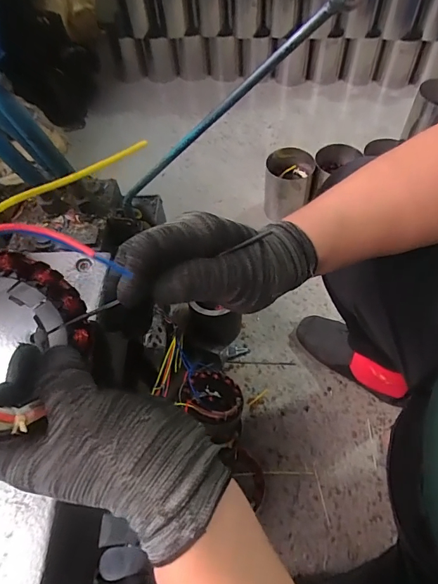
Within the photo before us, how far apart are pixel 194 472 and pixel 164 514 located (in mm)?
25

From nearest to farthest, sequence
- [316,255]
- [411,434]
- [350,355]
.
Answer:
[316,255] < [411,434] < [350,355]

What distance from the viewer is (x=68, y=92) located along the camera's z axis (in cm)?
130.6

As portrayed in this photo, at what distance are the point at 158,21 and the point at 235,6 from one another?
0.258 meters

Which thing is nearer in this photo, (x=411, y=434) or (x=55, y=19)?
(x=411, y=434)

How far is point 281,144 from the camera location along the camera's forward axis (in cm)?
124.8

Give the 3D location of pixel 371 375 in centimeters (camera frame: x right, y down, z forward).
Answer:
(29.0, 15.8, 75.0)

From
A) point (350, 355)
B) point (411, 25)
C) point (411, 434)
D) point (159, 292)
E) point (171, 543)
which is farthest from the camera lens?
point (411, 25)

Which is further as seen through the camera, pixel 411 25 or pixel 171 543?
pixel 411 25

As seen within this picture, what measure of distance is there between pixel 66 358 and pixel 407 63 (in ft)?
4.979

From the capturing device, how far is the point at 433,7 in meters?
1.186

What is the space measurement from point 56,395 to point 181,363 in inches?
22.57

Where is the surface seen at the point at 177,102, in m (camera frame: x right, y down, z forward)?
(-0.146, -0.663, 1.367)

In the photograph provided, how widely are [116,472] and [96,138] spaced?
1290 millimetres

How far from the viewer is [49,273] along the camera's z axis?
0.269 m

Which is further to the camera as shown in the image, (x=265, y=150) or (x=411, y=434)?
(x=265, y=150)

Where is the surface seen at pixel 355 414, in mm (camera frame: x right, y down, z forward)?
(274, 246, 795)

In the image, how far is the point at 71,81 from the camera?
4.272 ft

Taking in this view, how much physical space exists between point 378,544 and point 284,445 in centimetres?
21.7

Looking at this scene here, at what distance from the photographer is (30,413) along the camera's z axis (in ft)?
0.729

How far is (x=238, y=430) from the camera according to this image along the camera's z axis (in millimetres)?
717

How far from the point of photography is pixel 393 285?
488 millimetres

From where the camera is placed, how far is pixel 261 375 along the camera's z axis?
849 millimetres
